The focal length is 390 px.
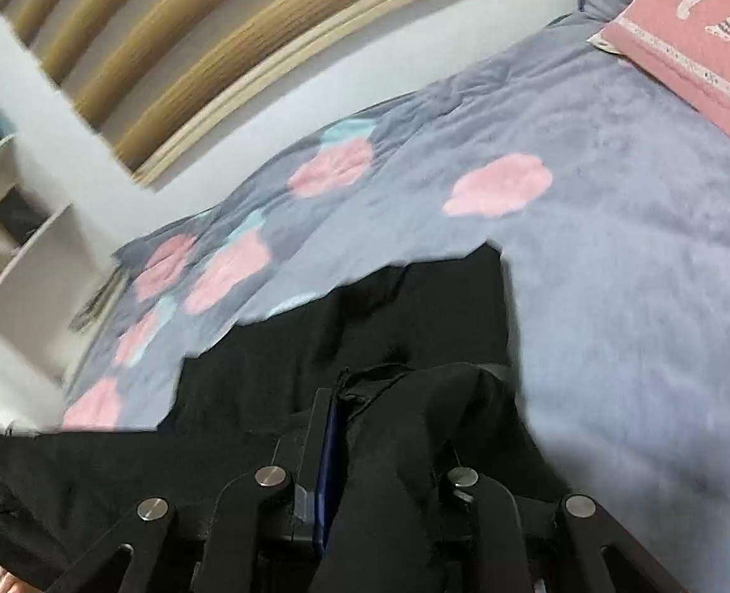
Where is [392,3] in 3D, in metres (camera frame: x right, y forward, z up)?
(0.060, 0.664, 0.631)

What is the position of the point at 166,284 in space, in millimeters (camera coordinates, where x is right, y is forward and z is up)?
(-562, 1005, 35)

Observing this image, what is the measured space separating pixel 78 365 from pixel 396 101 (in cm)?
115.1

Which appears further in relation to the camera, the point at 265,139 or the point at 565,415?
the point at 265,139

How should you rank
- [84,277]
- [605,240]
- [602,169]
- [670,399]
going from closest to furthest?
[670,399], [605,240], [602,169], [84,277]

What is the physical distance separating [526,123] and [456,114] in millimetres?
170

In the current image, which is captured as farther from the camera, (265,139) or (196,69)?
(265,139)

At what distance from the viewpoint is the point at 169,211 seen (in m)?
1.111

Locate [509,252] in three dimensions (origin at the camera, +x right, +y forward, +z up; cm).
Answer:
(15.6, 40.1, 4.9)

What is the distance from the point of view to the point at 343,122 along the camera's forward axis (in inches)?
34.73

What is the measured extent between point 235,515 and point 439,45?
0.944 meters

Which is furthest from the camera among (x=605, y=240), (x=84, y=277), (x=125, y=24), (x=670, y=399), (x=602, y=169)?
(x=84, y=277)

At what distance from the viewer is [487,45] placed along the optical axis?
73.3cm

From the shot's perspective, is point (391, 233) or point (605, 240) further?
point (391, 233)

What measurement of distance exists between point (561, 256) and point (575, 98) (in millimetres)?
343

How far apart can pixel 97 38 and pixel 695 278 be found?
1.264 meters

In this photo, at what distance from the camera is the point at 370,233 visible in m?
0.578

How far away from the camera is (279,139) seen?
944mm

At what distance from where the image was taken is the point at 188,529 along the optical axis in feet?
0.217

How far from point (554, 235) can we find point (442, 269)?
13.0 cm

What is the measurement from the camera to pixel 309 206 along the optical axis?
75.2 centimetres

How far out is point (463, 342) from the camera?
0.997 ft

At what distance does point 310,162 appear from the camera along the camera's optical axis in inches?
34.35
